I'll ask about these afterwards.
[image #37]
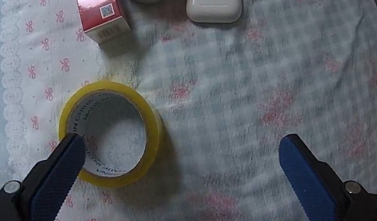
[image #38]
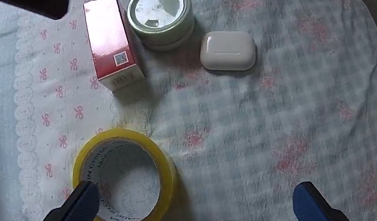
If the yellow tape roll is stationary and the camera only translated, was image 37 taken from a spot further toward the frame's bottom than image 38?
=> yes
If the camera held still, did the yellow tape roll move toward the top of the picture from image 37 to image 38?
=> no
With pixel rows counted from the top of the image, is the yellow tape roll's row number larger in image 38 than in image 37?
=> yes
